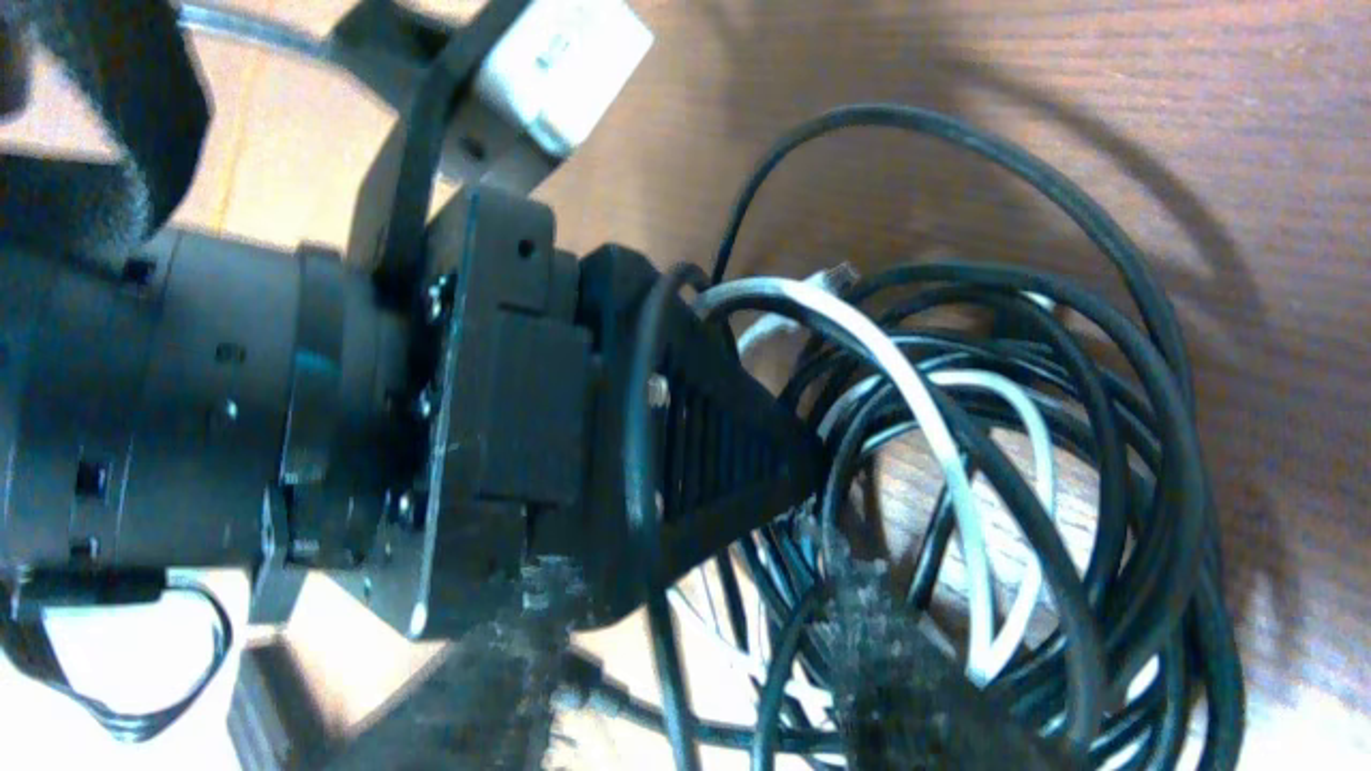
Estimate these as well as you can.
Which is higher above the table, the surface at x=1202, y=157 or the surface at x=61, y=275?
surface at x=61, y=275
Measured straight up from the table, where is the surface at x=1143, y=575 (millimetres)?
30
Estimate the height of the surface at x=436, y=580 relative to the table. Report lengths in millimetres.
116
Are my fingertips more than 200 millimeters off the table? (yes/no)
no
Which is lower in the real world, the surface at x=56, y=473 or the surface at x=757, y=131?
surface at x=757, y=131
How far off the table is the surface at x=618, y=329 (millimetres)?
88
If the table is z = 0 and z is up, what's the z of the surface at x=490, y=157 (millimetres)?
89
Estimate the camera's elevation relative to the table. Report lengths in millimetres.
163
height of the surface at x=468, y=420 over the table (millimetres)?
113
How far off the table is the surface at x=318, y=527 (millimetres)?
124
